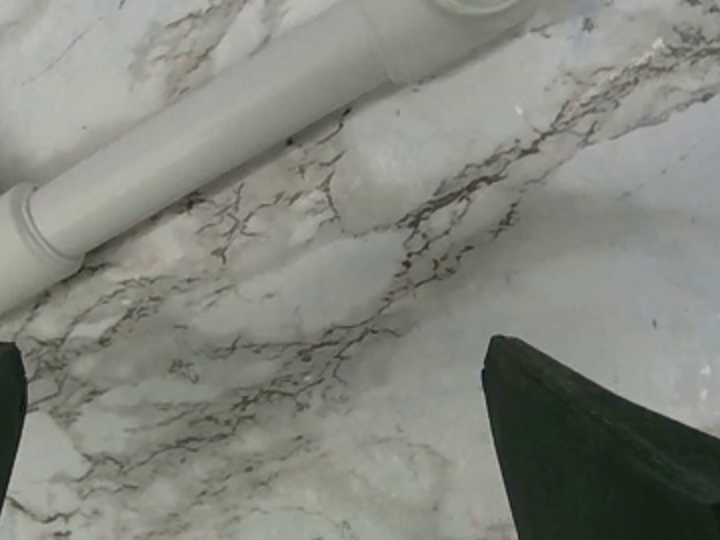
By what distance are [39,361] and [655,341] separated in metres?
0.20

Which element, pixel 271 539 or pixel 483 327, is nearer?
pixel 483 327

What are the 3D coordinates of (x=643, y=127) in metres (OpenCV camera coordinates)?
(0.079, -0.040, 0.227)

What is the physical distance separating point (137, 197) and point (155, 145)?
0.02 m

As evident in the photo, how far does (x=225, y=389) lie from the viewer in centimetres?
26.2

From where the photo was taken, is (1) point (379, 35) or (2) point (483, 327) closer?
(1) point (379, 35)

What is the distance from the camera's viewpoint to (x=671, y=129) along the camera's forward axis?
226 mm

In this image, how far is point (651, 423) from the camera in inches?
4.08

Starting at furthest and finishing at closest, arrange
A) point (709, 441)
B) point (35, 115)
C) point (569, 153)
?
point (35, 115), point (569, 153), point (709, 441)

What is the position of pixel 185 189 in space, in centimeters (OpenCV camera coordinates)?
(-5.4, -2.5, 23.8)

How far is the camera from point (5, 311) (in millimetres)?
254

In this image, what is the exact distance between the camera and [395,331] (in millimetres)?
248

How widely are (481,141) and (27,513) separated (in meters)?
0.21

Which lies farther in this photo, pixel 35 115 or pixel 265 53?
pixel 35 115

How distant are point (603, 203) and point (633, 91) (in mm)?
32

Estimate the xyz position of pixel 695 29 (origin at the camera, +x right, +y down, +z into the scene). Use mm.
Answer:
(91, -66, 221)

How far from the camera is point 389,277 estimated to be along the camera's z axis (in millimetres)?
246

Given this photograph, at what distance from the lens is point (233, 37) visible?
0.24 meters

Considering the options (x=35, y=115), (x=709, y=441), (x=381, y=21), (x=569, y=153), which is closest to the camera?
(x=709, y=441)

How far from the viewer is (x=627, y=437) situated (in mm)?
98

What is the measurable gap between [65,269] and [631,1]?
0.19m

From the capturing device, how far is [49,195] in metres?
0.23

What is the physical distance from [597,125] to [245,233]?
111mm
